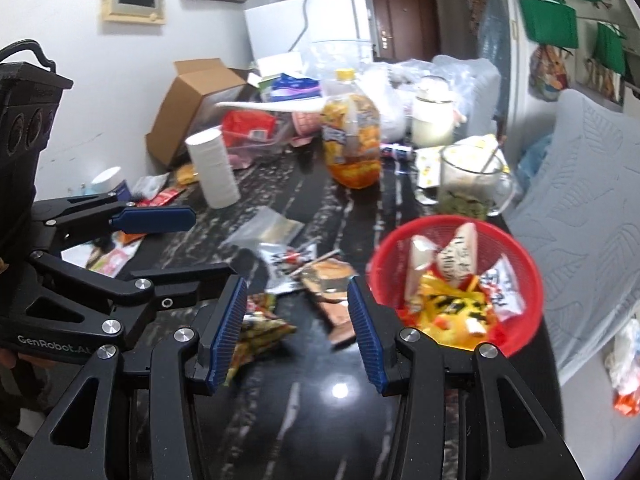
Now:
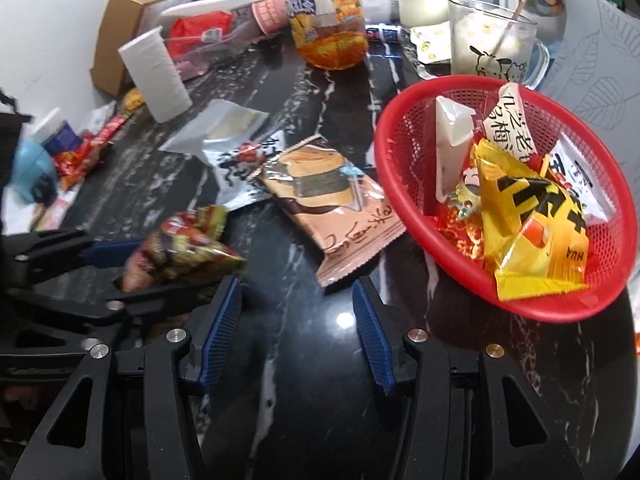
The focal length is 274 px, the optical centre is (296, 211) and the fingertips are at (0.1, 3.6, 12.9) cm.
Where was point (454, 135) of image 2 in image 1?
[418, 263]
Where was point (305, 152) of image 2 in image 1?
[328, 263]
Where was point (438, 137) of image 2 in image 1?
[410, 263]
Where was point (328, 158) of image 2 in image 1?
[343, 268]
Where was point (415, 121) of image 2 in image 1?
[400, 248]
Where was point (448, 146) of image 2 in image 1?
[415, 269]
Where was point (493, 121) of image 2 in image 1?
[444, 255]
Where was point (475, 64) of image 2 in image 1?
[450, 203]
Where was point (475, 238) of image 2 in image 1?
[420, 324]
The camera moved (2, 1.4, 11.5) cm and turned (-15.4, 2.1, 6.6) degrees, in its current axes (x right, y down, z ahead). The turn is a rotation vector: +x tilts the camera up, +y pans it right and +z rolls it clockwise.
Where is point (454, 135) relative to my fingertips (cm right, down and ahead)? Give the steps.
In image 1: (418, 263)
Lens distortion: too large to triangulate
Depth ~ 13.3 cm
Right of the camera ~ 9.0 cm
Down from the camera ~ -4.3 cm
Offset = (right, down, depth) - fingertips = (9.0, -4.3, 13.3) - (0.1, 3.6, 12.9) = (8.9, -7.9, 0.4) cm
Between the fingers? no
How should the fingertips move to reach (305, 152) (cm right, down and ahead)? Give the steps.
In image 1: (328, 263)
Lens distortion: too large to triangulate
Depth ~ 18.8 cm
Right of the camera = (x - centre x) * depth / focal length = (305 - 296) * 18.8 / 274 = 0.6 cm
Down from the camera = (y - centre y) * depth / focal length = (152 - 211) * 18.8 / 274 = -4.0 cm
Offset = (right, down, depth) - fingertips = (0.6, -4.0, 18.8) - (0.1, 3.6, 12.9) = (0.5, -7.6, 5.9) cm
Between the fingers? no
